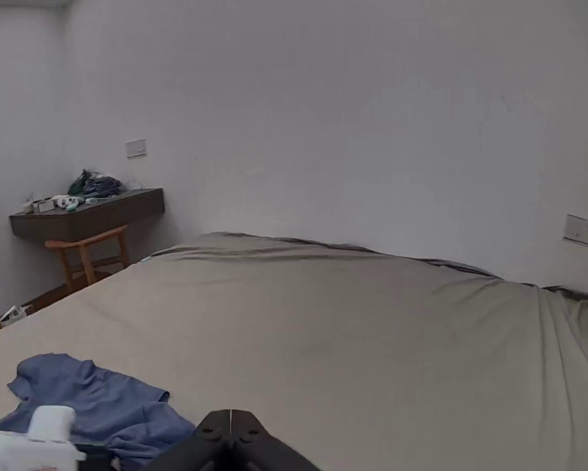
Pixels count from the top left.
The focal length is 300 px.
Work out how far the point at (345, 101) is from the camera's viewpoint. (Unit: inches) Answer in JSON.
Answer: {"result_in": 44.2}
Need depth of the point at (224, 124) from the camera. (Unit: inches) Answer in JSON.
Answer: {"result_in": 52.4}
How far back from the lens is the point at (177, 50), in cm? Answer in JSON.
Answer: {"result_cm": 129.8}
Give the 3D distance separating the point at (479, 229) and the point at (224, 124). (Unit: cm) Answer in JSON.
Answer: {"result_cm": 116.3}
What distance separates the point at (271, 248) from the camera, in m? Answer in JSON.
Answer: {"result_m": 1.242}
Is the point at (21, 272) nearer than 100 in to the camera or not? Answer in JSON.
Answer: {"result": true}
